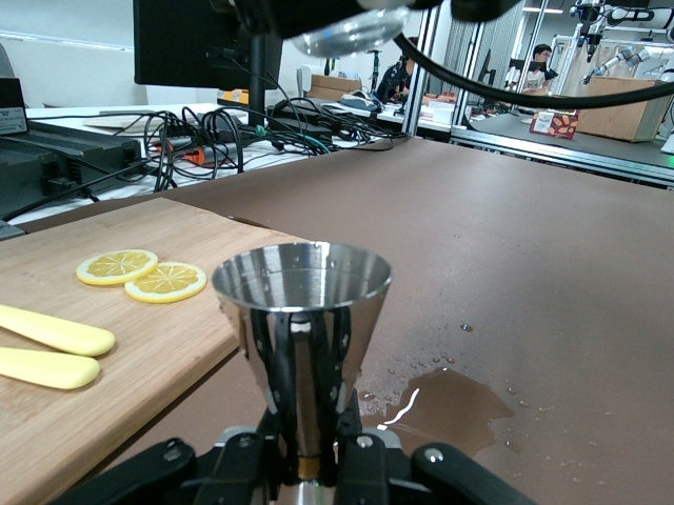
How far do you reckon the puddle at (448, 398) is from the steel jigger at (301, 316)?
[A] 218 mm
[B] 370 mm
[A] 218 mm
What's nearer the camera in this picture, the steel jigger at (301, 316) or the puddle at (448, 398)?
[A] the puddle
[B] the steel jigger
[B] the steel jigger
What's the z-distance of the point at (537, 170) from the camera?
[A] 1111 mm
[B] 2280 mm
[A] 1111 mm
